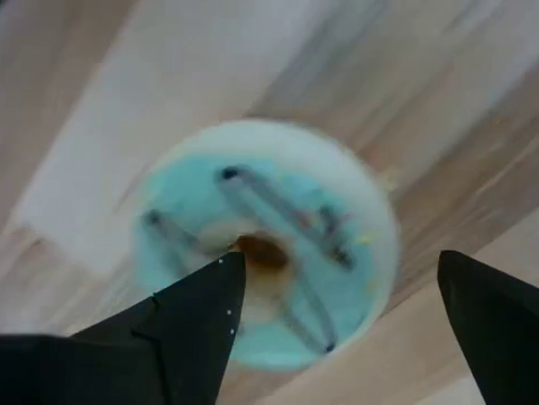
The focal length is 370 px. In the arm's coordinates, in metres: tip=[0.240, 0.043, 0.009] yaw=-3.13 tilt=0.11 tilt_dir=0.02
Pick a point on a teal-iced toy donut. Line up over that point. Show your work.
Teal-iced toy donut: at (270, 243)
Going straight down, the gripper lands at: (344, 269)
Gap right in the image ≈ -0.021 m
Gap up in the image ≈ 0.010 m
Image right, in the arm's axes = (cos(yaw), sin(yaw)) = (cos(-3.13), sin(-3.13)) = (-1.000, -0.012)
Image up, in the arm's axes = (-sin(yaw), cos(yaw)) = (0.012, -1.000)
Move = gap right × image right + gap up × image up = -0.021 × (-1.000, -0.012) + 0.010 × (0.012, -1.000) = (0.021, -0.010) m
Goal = tip + move = (0.240, 0.043) + (0.021, -0.010) = (0.261, 0.033) m
Distance to move = √(0.021² + (-0.010)²) = 0.023 m
Already lined up (within 0.02 m)? 0.023 ≥ 0.02, so no
